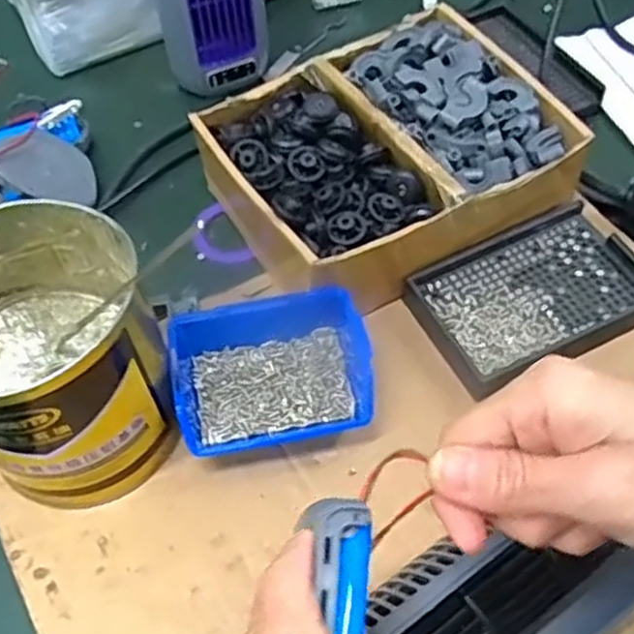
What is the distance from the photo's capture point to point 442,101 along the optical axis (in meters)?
0.497

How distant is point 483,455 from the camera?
0.256 metres

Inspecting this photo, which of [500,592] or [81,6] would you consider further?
[81,6]

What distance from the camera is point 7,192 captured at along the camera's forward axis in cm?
52.4

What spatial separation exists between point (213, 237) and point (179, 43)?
16.3 cm

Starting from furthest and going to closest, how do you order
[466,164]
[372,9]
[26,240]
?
[372,9] > [466,164] > [26,240]

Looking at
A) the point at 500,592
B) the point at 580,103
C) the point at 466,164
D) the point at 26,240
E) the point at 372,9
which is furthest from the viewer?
the point at 372,9

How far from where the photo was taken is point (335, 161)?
48.1 cm

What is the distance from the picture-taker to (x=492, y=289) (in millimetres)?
478

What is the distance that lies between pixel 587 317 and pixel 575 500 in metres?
0.247

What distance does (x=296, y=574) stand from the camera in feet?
0.773

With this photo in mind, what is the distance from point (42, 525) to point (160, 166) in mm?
287

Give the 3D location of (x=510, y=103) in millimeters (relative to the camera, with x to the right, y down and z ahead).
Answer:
(124, -137, 497)

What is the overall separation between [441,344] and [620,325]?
10.7 centimetres

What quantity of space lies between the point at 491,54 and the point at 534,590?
1.155ft

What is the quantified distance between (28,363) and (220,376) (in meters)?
0.110

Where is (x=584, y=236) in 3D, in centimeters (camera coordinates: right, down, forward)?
(17.3, -5.2, 49.8)

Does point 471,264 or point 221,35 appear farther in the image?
point 221,35

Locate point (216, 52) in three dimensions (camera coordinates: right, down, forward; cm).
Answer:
(-8.0, -20.8, 60.0)

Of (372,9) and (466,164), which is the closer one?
(466,164)

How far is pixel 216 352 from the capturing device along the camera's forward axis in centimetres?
45.6

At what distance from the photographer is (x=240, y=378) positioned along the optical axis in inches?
17.70

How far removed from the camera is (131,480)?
420 millimetres
